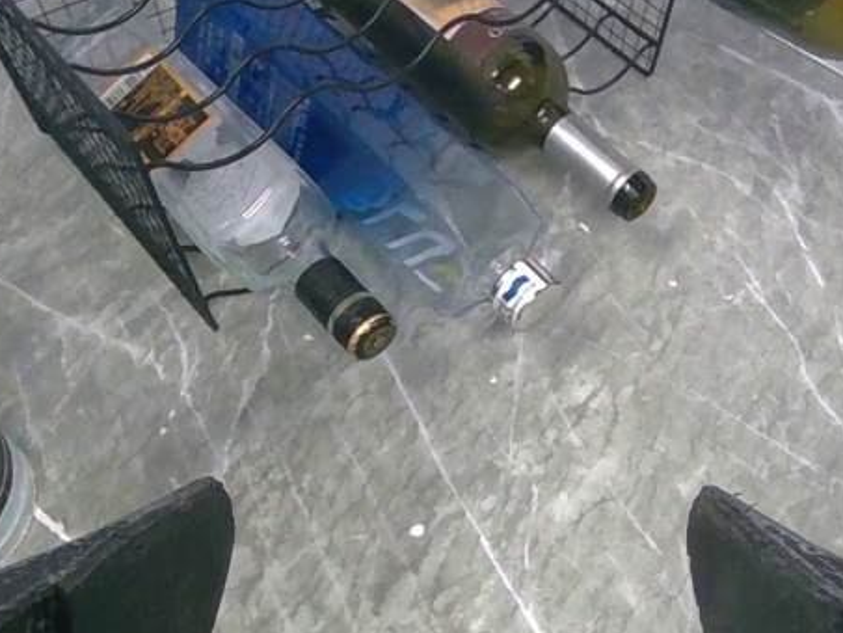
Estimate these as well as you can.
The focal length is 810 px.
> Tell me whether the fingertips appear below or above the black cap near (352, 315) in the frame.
below
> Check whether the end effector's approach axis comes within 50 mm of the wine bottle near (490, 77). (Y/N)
N
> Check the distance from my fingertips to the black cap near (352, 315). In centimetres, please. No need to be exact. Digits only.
26
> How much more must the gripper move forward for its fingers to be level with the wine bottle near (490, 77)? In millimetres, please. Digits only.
371
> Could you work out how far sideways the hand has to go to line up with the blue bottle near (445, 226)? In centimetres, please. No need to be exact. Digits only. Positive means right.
-2
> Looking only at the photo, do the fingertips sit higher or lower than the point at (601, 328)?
lower
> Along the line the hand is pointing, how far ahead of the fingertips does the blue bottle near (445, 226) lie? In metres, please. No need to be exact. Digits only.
0.25
